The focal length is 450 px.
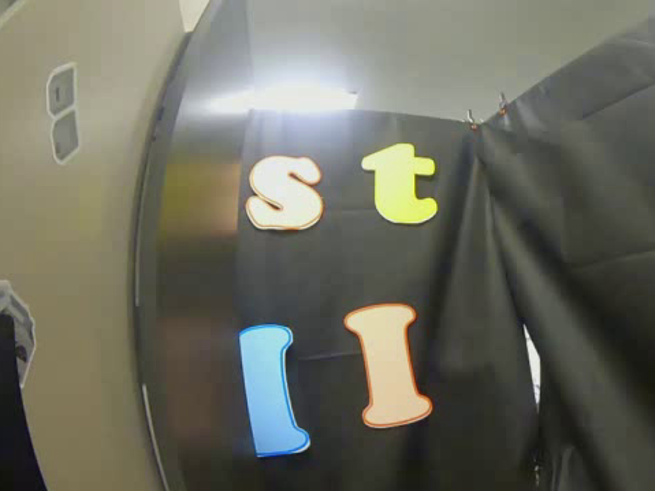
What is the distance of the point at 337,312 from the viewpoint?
0.983 meters

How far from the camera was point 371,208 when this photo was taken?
3.652 ft

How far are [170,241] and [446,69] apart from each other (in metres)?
1.617

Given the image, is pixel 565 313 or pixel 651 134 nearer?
pixel 651 134

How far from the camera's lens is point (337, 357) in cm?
94.0

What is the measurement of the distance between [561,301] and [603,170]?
0.327 metres

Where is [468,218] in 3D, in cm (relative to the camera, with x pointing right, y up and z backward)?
(37.0, 8.9, -112.6)

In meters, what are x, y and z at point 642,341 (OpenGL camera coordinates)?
(0.502, -0.160, -0.552)

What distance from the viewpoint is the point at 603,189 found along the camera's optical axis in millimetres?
678

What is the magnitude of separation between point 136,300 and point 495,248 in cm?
93.9

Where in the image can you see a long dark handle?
[8, 467]

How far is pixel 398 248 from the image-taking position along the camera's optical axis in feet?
3.530

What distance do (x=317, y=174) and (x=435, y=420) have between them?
750 millimetres

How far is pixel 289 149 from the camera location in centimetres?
113.7

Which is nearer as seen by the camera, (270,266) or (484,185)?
(270,266)

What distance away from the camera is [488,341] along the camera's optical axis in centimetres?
95.4

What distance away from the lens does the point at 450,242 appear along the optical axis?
110.4cm

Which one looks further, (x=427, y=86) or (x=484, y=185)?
(x=427, y=86)
